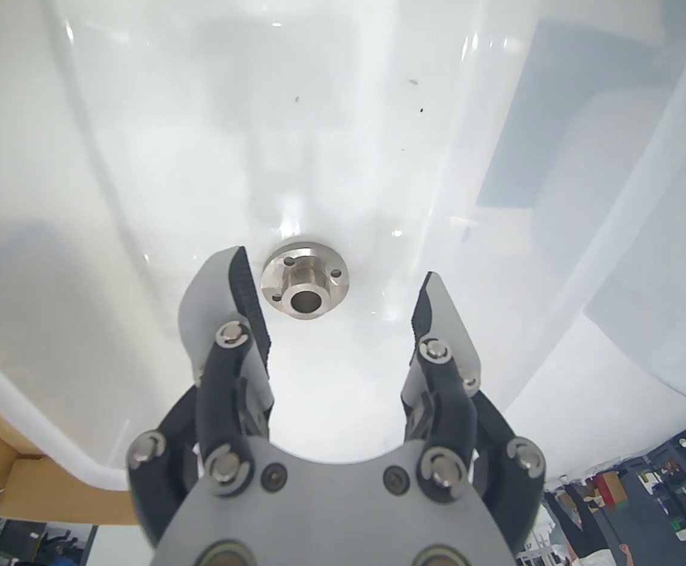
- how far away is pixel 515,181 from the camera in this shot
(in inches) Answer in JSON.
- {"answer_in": 6.5}
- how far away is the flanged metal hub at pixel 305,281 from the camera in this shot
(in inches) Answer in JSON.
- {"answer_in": 6.4}
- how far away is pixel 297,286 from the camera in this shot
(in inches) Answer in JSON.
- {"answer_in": 6.4}
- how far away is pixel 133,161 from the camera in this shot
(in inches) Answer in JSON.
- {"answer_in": 5.2}
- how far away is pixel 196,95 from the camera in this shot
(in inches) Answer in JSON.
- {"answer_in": 4.7}
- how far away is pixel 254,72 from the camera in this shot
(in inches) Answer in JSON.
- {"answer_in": 4.6}
